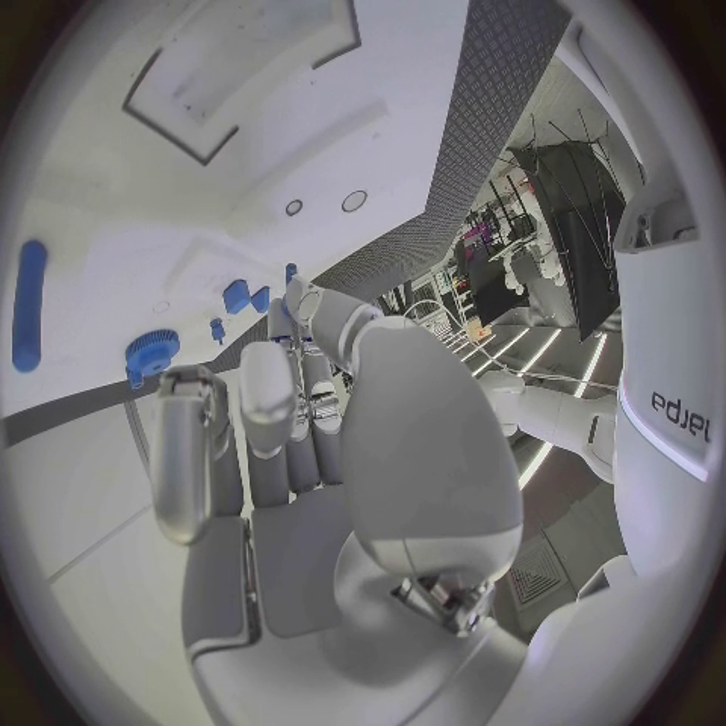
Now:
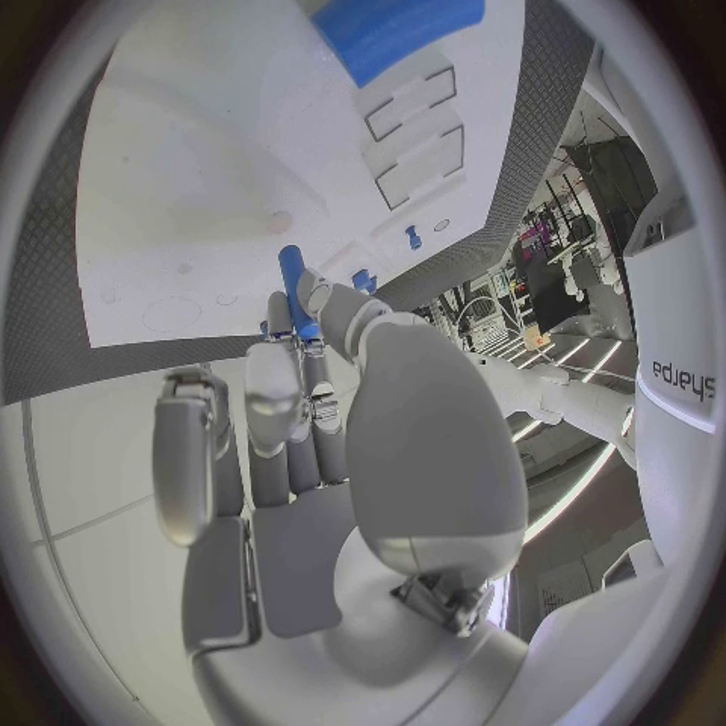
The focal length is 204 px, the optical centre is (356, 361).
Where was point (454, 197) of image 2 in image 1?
[370, 150]
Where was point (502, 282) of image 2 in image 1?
[445, 279]
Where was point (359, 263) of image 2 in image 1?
[228, 275]
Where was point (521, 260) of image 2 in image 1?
[463, 259]
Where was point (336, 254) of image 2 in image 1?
[179, 268]
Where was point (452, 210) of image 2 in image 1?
[371, 178]
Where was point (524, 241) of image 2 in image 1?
[466, 240]
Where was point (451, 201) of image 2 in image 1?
[366, 159]
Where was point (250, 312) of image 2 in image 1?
[105, 359]
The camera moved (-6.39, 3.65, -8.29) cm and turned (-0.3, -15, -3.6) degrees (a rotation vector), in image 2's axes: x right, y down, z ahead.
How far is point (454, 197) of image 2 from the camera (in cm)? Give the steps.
Same point in image 1: (370, 150)
Lens distortion: too large to triangulate
Estimated depth ≈ 17.7 cm
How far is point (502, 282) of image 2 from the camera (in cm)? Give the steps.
Same point in image 1: (445, 279)
Lens distortion: too large to triangulate
Estimated depth ≈ 283.6 cm
